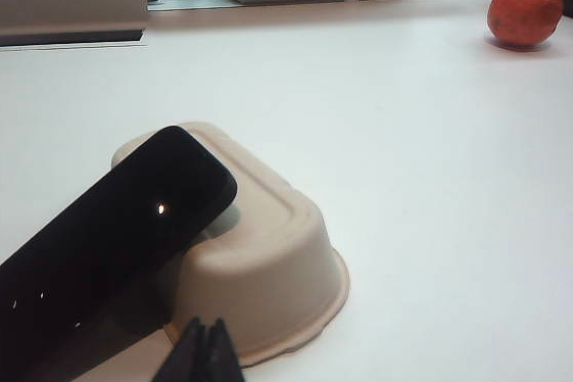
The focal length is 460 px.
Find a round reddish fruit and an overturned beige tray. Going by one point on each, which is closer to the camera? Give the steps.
Round reddish fruit: at (525, 11), depth ≈ 54.2 cm
Overturned beige tray: at (267, 260), depth ≈ 22.8 cm
Compare the depths: 22.8 < 54.2
Closer to the camera: overturned beige tray
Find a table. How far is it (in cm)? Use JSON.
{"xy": [379, 97], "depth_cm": 47.7}
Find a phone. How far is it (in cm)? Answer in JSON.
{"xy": [93, 260], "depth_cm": 23.3}
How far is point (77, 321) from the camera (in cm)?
21.7
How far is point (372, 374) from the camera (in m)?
0.228
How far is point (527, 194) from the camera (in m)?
0.340
